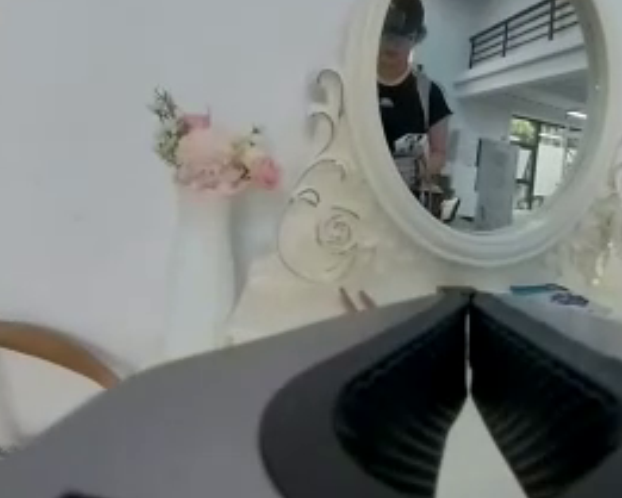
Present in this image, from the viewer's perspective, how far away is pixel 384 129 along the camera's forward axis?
517 millimetres

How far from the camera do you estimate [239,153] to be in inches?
18.02

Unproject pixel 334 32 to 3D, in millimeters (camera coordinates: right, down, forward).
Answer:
(15, -313, 480)

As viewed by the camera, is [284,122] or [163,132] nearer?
[163,132]

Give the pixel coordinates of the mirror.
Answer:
[496,84]

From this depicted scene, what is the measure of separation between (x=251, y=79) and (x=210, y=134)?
0.129m

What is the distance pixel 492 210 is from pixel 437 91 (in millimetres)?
233

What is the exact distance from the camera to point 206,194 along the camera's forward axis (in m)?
0.450

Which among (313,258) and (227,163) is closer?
(227,163)

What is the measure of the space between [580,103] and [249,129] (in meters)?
0.619

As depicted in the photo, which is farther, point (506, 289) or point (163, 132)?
point (506, 289)

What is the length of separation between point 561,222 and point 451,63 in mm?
361

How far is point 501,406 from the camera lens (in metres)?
0.092

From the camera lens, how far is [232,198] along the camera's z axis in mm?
470

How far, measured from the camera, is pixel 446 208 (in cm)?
56.2

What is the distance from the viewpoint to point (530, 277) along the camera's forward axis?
58.6cm

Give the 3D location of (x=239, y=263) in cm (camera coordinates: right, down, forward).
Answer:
(-10.5, 2.2, 58.5)

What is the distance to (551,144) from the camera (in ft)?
1.811
